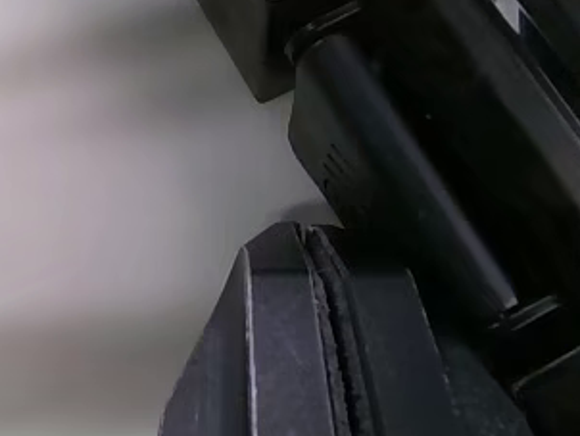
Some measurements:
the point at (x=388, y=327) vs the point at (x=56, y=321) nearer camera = The point at (x=388, y=327)
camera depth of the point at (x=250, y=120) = 0.11 m
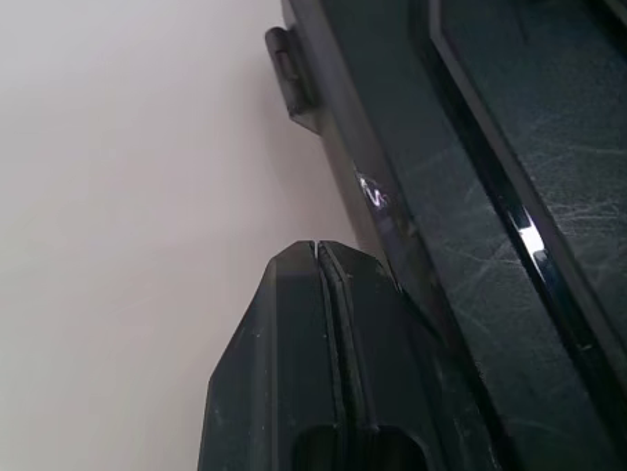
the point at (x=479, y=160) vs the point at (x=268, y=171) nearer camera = The point at (x=479, y=160)
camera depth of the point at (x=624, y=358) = 0.07 m
